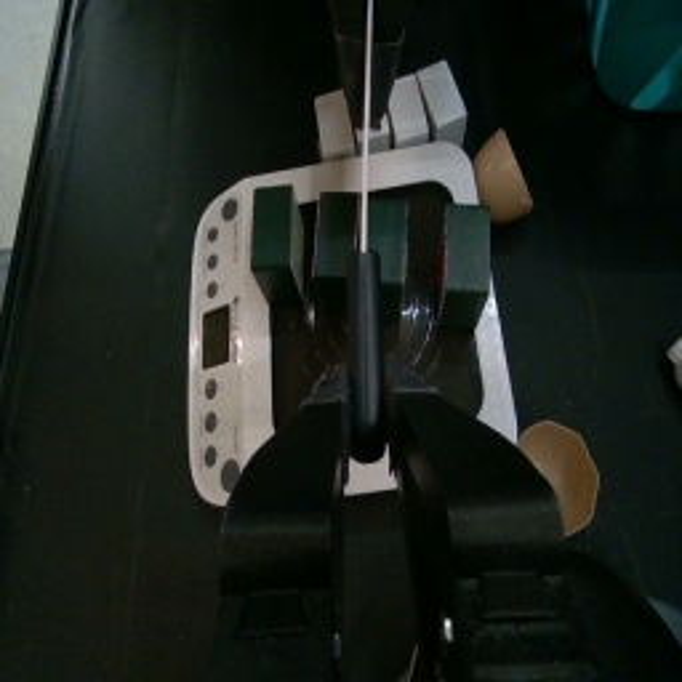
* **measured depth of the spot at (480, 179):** 0.27 metres
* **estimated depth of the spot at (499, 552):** 0.07 metres
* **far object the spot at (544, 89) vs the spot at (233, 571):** The spot at (544, 89)
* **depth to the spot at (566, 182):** 0.28 metres
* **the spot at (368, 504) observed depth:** 0.24 metres
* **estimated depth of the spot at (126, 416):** 0.27 metres
